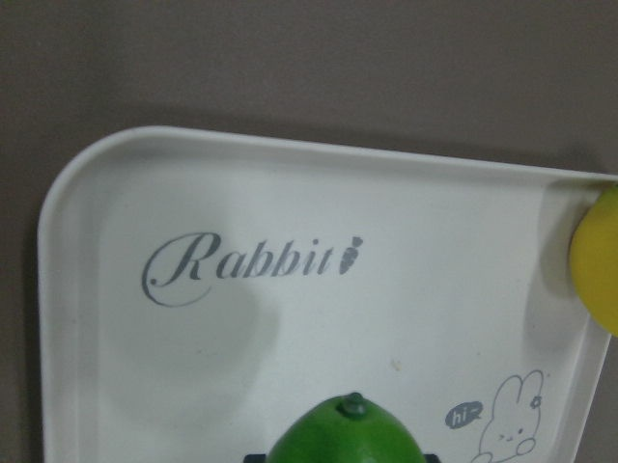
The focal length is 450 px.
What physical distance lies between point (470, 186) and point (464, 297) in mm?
58

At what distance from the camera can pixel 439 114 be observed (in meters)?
0.196

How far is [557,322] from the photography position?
0.273 meters

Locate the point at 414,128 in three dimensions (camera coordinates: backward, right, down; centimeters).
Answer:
(-19.2, 4.5, -4.5)

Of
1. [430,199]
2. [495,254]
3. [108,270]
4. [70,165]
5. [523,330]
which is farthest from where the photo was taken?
[523,330]

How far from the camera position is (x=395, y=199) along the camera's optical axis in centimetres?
19.5

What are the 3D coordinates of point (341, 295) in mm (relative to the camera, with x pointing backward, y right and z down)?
(-194, 14, 27)

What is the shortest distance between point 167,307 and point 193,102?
72 mm

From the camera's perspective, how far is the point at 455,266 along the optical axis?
0.726ft

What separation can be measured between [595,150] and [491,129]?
0.277ft

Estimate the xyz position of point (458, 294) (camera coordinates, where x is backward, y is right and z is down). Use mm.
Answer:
(-227, 75, 31)

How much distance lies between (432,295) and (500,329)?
0.060m

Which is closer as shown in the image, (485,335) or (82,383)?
(82,383)

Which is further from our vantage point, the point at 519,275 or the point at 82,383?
the point at 519,275

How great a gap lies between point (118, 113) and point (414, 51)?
4.60 inches

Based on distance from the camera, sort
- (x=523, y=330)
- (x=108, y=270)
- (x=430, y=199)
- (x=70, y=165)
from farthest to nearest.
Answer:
(x=523, y=330) > (x=430, y=199) > (x=108, y=270) > (x=70, y=165)

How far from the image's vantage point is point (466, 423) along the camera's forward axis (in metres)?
0.257

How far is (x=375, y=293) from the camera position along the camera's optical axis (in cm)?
20.2

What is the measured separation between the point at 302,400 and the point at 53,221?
0.126 m

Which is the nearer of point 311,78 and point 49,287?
point 49,287

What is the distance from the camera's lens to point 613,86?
0.245 metres

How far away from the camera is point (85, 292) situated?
0.146 metres

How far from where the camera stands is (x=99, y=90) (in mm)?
136
